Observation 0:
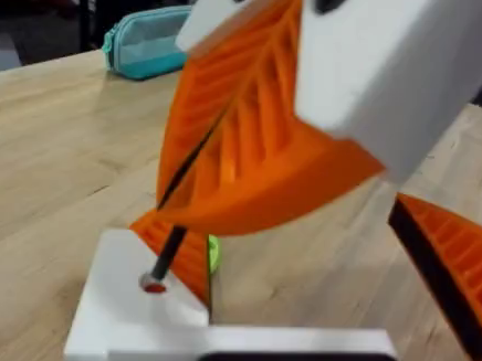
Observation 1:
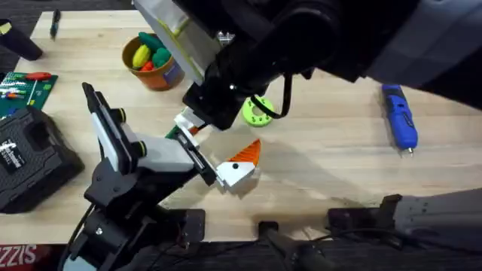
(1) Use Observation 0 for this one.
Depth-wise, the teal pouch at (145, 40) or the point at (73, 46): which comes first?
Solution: the teal pouch at (145, 40)
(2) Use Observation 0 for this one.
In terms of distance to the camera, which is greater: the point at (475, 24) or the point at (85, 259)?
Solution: the point at (85, 259)
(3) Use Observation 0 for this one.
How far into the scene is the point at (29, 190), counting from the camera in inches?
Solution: 15.6 in
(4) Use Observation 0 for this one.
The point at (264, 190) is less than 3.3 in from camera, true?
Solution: no
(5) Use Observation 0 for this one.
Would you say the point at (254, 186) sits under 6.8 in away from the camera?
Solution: yes
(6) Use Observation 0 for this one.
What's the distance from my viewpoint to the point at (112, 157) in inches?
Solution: 18.6 in
